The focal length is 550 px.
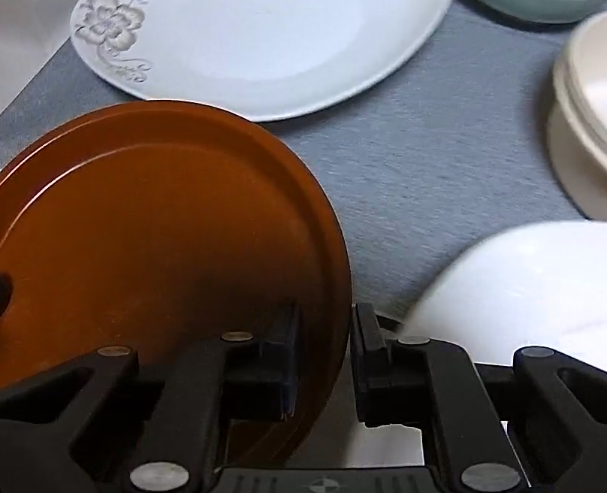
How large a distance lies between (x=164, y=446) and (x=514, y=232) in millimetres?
170

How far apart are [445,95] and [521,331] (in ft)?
0.47

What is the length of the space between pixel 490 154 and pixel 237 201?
0.463 ft

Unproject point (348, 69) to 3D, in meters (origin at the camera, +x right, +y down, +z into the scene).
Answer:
(0.024, -0.093, 0.285)

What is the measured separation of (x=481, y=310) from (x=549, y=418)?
0.398 ft

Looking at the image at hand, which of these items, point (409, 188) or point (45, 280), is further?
point (409, 188)

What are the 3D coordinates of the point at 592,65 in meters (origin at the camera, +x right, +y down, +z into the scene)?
(0.149, -0.090, 0.249)

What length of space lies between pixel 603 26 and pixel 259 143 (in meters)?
0.19

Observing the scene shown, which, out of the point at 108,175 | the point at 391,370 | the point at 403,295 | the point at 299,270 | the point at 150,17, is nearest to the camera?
the point at 391,370

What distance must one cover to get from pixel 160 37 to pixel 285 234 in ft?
0.66

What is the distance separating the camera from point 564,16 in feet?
0.92

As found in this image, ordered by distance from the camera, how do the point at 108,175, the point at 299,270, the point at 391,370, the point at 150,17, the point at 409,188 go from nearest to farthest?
1. the point at 391,370
2. the point at 299,270
3. the point at 108,175
4. the point at 409,188
5. the point at 150,17

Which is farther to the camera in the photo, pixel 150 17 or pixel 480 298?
pixel 150 17

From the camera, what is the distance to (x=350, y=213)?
0.811 feet

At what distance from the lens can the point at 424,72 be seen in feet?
0.95

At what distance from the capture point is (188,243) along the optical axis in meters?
0.18

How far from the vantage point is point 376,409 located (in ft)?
0.31

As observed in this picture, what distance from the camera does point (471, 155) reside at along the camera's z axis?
0.849 feet

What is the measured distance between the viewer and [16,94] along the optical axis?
0.999ft

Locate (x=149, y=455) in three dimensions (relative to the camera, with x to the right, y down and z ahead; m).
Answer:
(-0.019, 0.026, 0.064)

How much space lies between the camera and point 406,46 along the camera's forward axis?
0.27 metres

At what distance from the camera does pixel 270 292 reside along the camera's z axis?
16.6 centimetres

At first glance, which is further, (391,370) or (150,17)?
(150,17)
